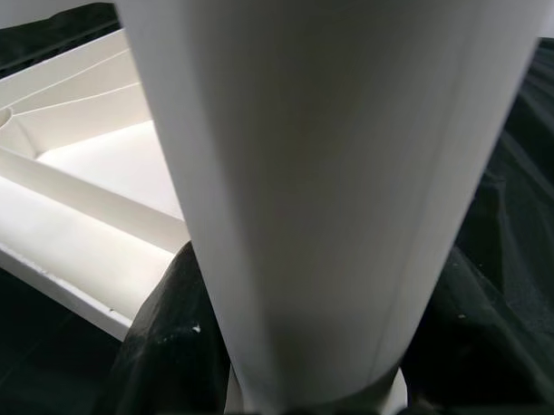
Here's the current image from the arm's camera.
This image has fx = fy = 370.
real distance the spot at pixel (340, 347) to the spot at pixel (272, 398) = 19 mm
farther item, the spot at pixel (31, 236) vs the spot at pixel (185, 123) = the spot at pixel (31, 236)
viewer distance to the spot at pixel (288, 120) = 48 mm
the spot at pixel (340, 347) depth from viewpoint = 57 mm
the spot at pixel (514, 294) camera distance = 157 mm
distance from camera to the spot at pixel (272, 398) = 66 mm
